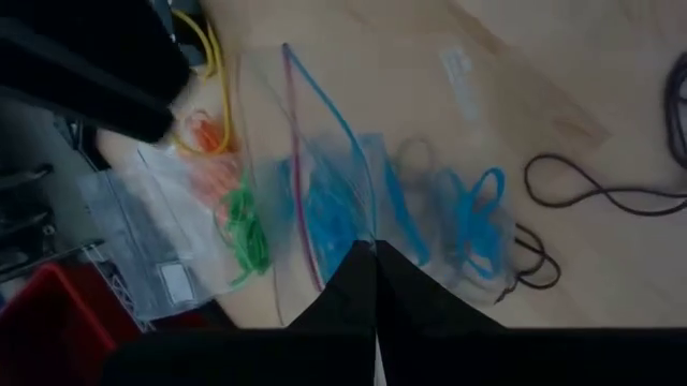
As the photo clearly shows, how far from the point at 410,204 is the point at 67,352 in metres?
1.29

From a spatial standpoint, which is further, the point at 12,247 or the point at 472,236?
the point at 12,247

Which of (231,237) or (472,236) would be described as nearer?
(472,236)

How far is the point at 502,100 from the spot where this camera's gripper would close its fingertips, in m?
0.16

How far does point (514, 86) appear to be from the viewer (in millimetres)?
209

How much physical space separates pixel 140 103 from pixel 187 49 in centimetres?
27.6

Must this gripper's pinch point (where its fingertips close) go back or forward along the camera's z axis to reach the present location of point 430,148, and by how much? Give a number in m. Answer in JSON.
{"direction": "forward", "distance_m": 0.141}

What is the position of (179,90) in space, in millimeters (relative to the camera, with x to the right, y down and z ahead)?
(-37, -24, 77)

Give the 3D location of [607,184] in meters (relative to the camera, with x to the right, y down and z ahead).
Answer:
(0.152, -0.006, 0.200)

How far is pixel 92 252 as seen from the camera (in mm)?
1107

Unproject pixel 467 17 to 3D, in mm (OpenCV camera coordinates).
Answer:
(74, -109, 210)

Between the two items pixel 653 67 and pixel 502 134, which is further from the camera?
pixel 502 134

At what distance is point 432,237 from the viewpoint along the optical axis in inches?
10.74

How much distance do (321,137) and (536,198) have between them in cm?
17.2

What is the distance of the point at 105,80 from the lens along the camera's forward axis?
0.07 m

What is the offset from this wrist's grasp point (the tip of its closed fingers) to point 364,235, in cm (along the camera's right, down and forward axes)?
(0.6, 1.5, 19.1)

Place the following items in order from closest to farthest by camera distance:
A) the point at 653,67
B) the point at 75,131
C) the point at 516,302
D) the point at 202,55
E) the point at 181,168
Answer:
the point at 653,67 → the point at 516,302 → the point at 202,55 → the point at 181,168 → the point at 75,131

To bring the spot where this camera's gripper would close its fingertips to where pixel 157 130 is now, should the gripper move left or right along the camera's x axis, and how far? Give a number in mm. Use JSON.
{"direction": "left", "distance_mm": 68}

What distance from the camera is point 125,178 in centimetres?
30.6

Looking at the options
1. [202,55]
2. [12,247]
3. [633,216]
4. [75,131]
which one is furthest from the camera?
[12,247]

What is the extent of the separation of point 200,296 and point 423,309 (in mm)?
348

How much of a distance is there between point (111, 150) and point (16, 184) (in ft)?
10.07

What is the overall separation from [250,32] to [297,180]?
138mm

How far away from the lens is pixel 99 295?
3.348 ft

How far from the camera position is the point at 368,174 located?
0.28 m

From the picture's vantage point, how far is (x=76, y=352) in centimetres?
106.1

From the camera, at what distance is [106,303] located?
40.18 inches
